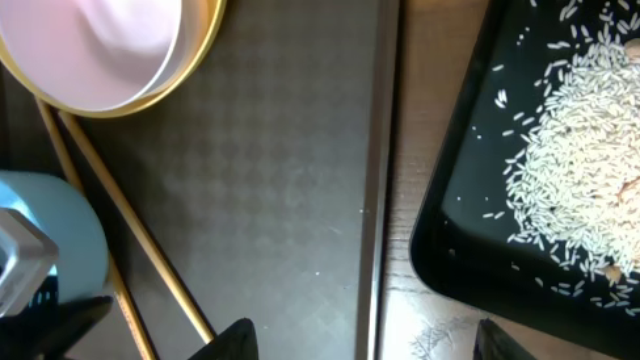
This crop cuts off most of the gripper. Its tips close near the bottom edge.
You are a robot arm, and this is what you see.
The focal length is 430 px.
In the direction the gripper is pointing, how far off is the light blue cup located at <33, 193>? About 163 millimeters.
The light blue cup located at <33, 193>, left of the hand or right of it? Left.
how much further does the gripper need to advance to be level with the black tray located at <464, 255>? About 148 millimeters.
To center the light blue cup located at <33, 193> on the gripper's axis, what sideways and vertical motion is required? Left 201 millimeters, then down 32 millimeters.
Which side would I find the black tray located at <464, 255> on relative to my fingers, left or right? Right.
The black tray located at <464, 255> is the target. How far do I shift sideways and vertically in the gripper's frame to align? Right 62 millimeters, then down 65 millimeters.
